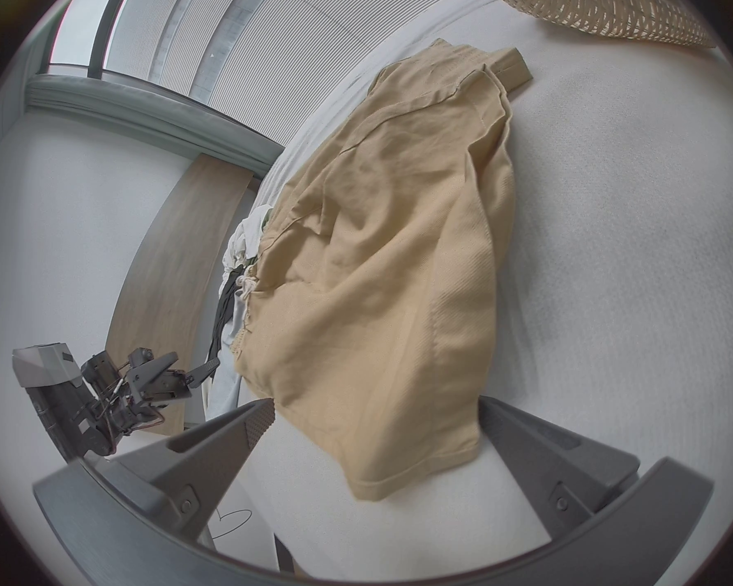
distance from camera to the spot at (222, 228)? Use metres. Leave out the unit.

0.977

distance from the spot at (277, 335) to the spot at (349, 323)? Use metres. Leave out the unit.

0.091

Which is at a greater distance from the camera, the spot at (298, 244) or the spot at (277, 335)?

spot at (298, 244)

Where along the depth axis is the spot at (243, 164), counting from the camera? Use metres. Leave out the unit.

1.104

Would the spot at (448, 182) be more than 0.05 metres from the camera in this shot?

Yep.

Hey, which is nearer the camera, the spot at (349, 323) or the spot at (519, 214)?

spot at (519, 214)

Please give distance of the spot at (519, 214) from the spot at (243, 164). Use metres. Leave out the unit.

1.533

